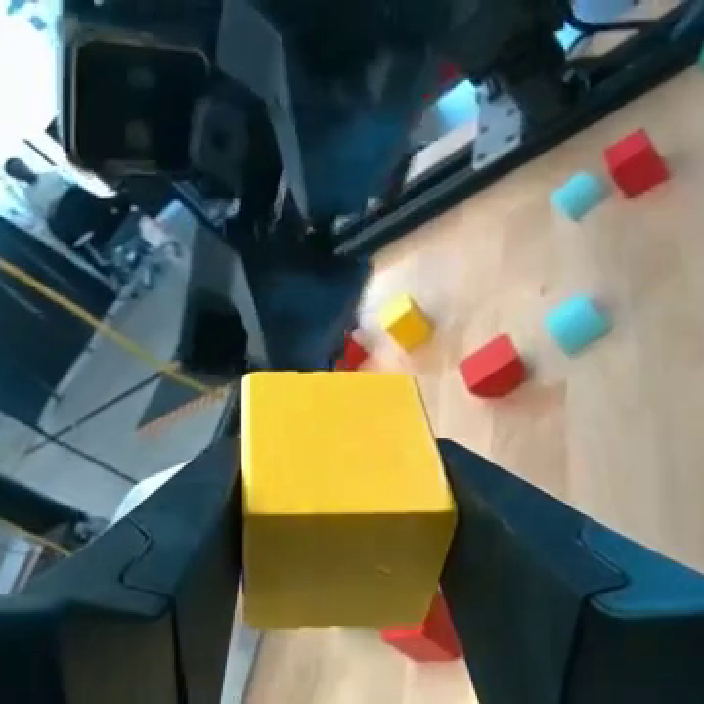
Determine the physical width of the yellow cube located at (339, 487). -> 3.0 centimeters
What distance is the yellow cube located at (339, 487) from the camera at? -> 8.8 centimeters
